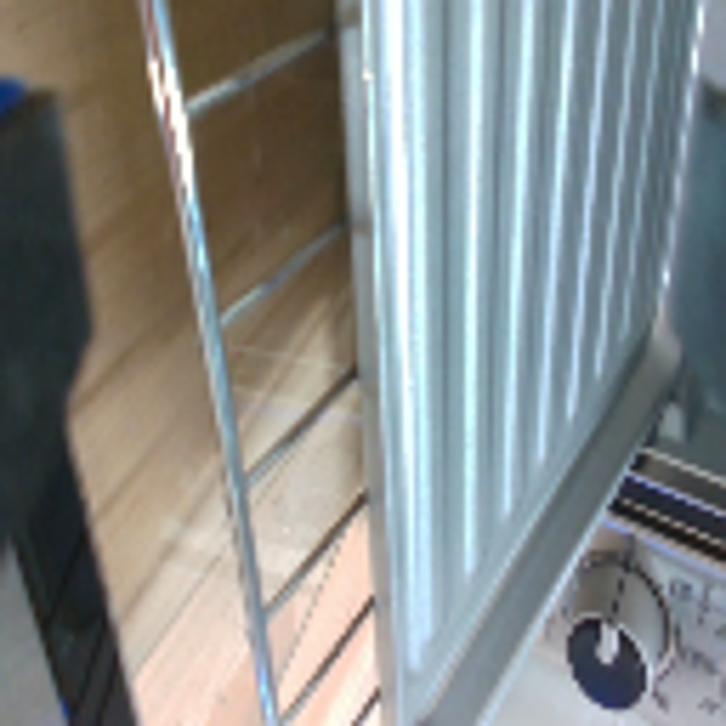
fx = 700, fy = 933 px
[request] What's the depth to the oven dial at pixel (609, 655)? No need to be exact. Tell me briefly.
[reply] Close to 10 inches.
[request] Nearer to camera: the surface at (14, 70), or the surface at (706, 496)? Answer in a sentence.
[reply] The surface at (14, 70) is closer to the camera.
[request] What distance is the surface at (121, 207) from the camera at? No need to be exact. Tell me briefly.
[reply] 7 inches.
